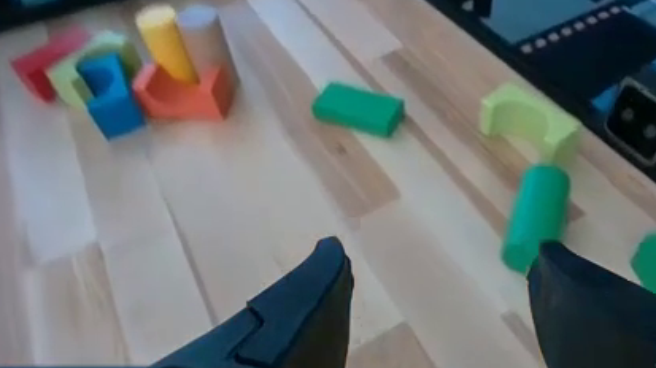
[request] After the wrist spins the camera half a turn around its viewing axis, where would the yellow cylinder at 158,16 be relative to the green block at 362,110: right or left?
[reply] Right.
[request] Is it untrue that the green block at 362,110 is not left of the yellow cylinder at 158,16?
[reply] No.
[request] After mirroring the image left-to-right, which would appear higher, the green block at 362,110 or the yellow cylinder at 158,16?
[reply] The yellow cylinder.
